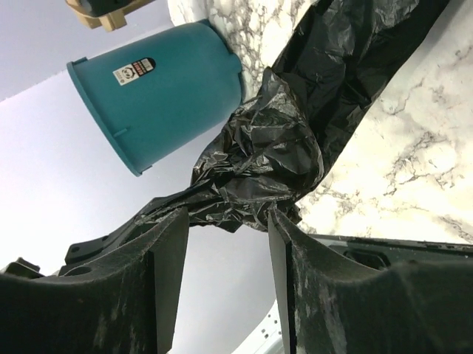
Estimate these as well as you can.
Q1. Facing the same way as the lens, would the trash bin at (157, 91) be off to your right or left?
A1. Left.

Q2. To approach the trash bin at (157, 91), should a gripper at the image's centre head right or left in the picture?
A2. Left.

